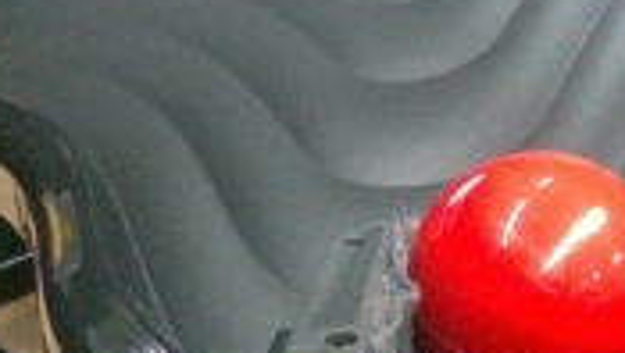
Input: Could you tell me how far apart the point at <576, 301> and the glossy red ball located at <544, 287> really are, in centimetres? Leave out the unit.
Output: 0.4
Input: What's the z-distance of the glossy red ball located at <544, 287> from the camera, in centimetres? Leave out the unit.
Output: 8.0
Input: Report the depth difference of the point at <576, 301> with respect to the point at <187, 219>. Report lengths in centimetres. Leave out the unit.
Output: -9.1
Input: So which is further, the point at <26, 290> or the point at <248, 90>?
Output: point at <26, 290>
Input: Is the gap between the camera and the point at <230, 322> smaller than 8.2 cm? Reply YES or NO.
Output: NO
